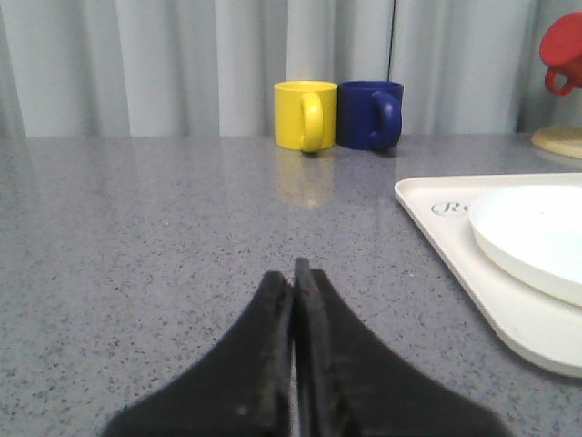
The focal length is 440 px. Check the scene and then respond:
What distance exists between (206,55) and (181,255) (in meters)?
0.421

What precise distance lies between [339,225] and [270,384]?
31.6 centimetres

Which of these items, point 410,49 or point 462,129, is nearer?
point 410,49

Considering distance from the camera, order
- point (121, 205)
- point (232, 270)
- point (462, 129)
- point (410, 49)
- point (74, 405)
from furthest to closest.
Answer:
point (462, 129), point (410, 49), point (121, 205), point (232, 270), point (74, 405)

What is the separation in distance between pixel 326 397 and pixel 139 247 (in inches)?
11.78

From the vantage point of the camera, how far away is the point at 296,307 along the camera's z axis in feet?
0.368

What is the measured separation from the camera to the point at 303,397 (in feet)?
0.323

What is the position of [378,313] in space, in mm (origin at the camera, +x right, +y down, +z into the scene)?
(52, 69, 266)

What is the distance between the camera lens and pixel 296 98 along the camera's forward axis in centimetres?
57.8

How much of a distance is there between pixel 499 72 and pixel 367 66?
0.638ft

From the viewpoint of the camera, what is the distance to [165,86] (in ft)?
2.183

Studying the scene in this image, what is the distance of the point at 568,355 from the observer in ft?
0.760

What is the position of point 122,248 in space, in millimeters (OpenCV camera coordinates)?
(-131, 39, 345)

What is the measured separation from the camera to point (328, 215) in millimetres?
402

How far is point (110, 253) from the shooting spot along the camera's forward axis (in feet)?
1.108

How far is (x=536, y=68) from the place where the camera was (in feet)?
2.226

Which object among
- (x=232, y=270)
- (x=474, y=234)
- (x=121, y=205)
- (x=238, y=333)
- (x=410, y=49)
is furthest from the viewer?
(x=410, y=49)

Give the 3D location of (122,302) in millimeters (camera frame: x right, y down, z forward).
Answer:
(-106, 65, 279)

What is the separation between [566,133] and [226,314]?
589 mm

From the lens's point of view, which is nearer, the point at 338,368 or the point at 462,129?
the point at 338,368

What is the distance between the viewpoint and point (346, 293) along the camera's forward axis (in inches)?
11.25

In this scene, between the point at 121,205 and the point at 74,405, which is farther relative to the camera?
the point at 121,205
